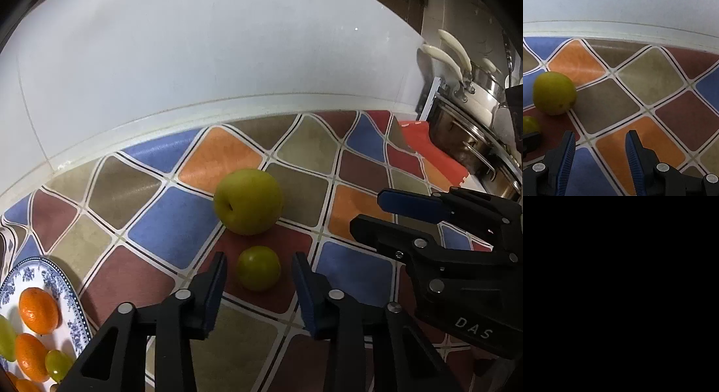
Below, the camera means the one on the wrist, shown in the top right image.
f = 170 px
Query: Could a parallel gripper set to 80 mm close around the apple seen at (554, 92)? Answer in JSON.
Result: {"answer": true}
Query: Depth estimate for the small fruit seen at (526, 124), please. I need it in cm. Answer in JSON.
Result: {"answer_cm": 15.6}
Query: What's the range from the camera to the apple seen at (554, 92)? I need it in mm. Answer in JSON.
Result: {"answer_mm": 166}
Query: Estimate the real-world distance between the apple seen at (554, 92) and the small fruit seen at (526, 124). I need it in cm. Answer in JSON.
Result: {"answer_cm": 4.3}
